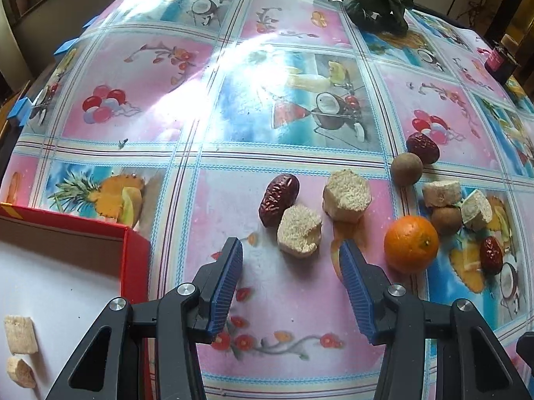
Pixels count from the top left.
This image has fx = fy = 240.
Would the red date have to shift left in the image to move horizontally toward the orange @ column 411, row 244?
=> no
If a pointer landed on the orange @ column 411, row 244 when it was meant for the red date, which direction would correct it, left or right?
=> left
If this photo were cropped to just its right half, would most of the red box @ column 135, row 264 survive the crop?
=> no
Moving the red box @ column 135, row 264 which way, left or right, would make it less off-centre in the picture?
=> right
